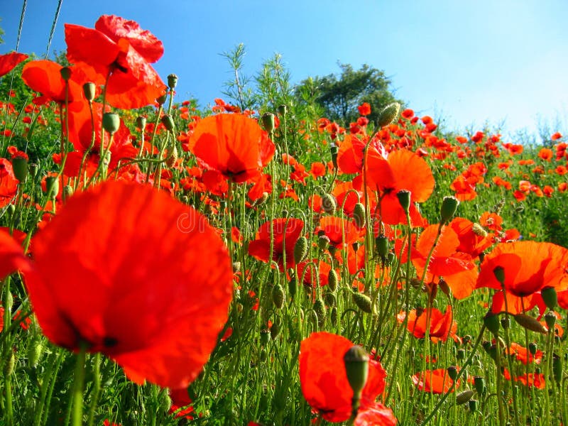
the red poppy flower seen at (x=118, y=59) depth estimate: 0.329 m
